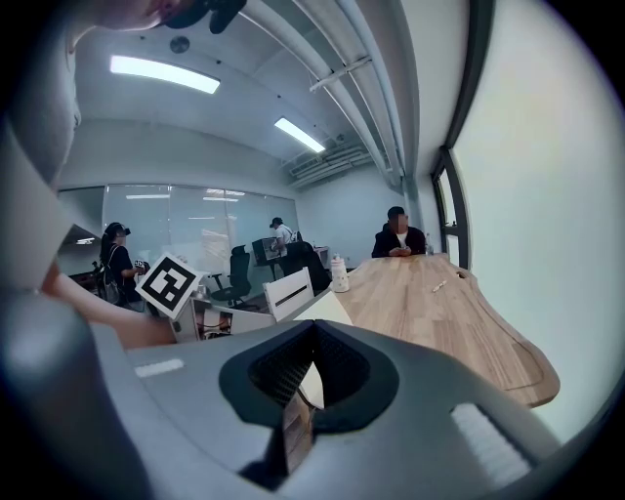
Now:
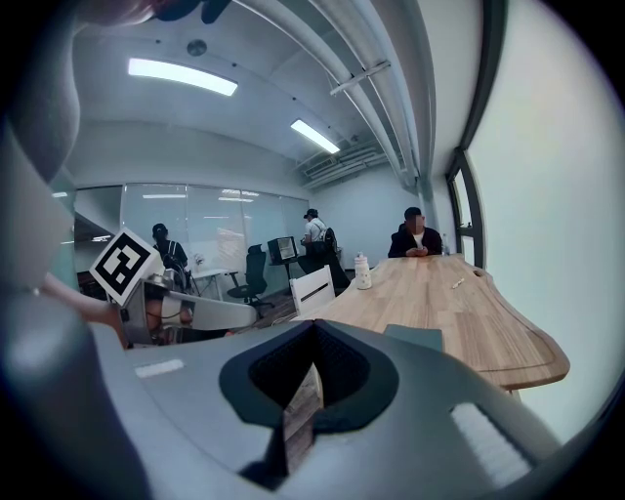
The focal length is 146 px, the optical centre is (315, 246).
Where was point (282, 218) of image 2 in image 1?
[267, 218]
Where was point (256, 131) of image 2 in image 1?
[240, 129]
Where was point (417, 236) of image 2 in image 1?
[401, 236]
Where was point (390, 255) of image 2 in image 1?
[373, 255]
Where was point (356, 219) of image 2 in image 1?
[343, 218]
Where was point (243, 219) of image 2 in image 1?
[227, 219]
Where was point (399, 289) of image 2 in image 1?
[377, 292]
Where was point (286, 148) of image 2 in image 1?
[271, 147]
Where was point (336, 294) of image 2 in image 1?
[315, 297]
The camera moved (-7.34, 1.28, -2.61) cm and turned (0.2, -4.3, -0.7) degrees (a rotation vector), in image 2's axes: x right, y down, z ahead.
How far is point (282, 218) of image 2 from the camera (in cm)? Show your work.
Same point in image 1: (267, 218)
Lens distortion: small
With the camera's turn undone = (267, 218) rotated by (-0.2, 4.3, 0.7) degrees = (279, 219)
Disparity in x = 279 - 282 = -3 px, too small to triangulate
Estimated depth ≈ 364.8 cm
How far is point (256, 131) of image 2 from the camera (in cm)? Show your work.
Same point in image 1: (240, 129)
Lens distortion: too large to triangulate
Estimated depth ≈ 238.4 cm
